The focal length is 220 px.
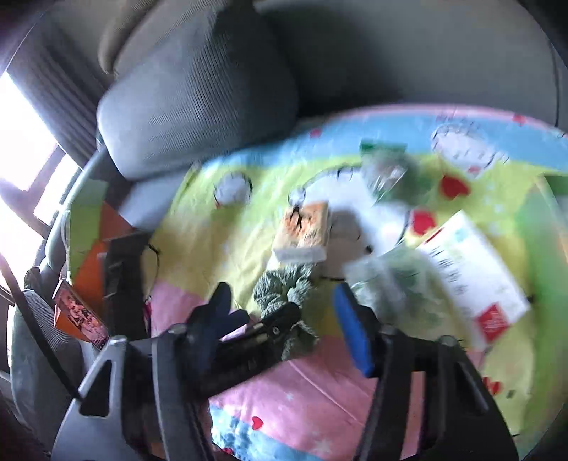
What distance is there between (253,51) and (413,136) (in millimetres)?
319

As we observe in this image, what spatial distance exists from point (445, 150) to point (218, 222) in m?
0.365

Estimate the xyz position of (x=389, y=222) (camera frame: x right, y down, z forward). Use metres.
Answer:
(0.112, -0.010, 0.216)

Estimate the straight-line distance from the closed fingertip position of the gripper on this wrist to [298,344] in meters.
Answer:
0.070

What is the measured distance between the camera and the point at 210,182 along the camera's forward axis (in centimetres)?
39.9

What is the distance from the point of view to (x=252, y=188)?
0.370 metres

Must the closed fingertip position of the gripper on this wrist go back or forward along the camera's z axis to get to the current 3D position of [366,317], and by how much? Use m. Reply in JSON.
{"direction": "back", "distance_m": 0.040}

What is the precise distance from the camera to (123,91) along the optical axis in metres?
0.388

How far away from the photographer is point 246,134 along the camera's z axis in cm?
38.9

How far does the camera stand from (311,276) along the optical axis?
0.206 meters

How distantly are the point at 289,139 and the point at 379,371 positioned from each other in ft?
1.386

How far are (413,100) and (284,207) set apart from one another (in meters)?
0.369

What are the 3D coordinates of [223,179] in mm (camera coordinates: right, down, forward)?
(-117, -98, 389)

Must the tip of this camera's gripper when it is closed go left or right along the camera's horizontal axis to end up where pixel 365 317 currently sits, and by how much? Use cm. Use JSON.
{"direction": "right", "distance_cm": 3.5}

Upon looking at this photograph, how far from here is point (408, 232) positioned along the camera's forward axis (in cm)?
19.9

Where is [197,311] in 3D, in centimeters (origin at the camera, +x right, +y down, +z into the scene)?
(-4.3, 3.9, 9.5)

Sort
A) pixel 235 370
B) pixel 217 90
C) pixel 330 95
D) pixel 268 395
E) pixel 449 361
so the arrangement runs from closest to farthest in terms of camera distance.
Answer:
pixel 449 361, pixel 235 370, pixel 268 395, pixel 217 90, pixel 330 95

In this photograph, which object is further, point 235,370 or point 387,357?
point 235,370

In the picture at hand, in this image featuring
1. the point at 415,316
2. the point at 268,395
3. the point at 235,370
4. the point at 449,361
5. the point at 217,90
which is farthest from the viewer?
the point at 217,90

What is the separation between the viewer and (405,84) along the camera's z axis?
336mm

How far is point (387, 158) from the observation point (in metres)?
0.198

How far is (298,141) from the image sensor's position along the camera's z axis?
393 mm

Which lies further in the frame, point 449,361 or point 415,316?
point 415,316

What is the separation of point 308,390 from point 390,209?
0.678 ft

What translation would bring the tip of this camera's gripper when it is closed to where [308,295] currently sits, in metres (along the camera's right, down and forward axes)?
(0.020, 0.021, 0.062)

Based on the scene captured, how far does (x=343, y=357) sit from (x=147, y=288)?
322 mm
